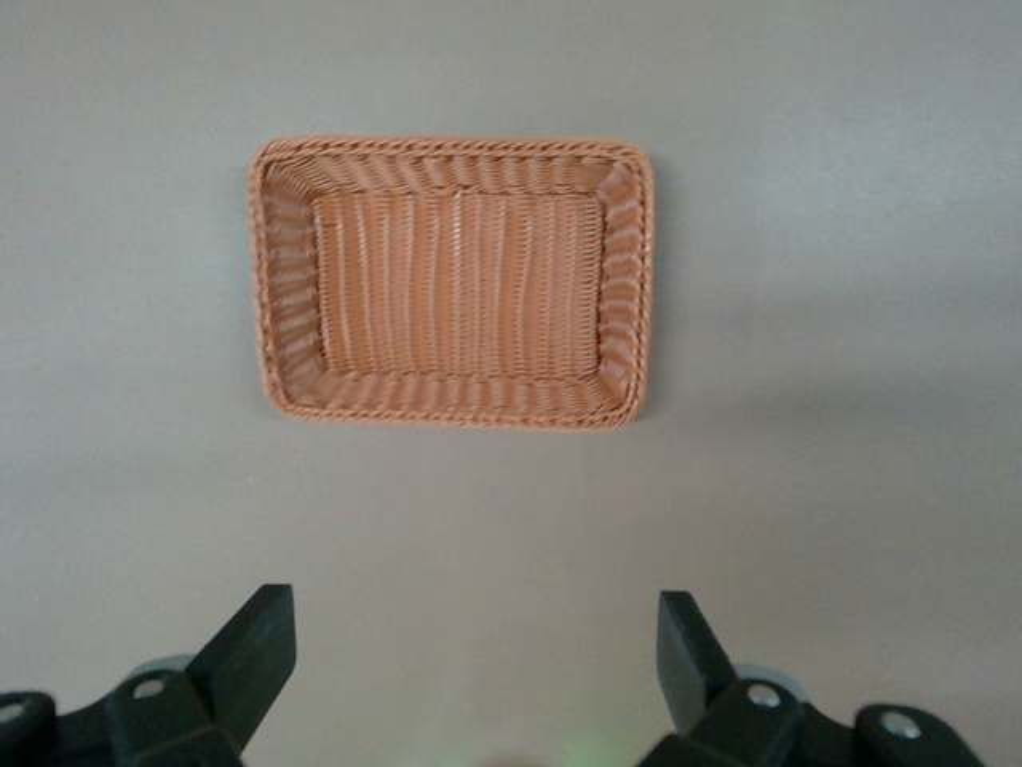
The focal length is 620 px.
Input: how wide the brown basket at 449,280 is (m)?
Output: Edge to edge, the brown basket at 449,280 spans 0.243 m.
Input: Along its longest axis, how long is the brown basket at 449,280 (m)?
Output: The object referred to as the brown basket at 449,280 is roughly 0.344 m long.
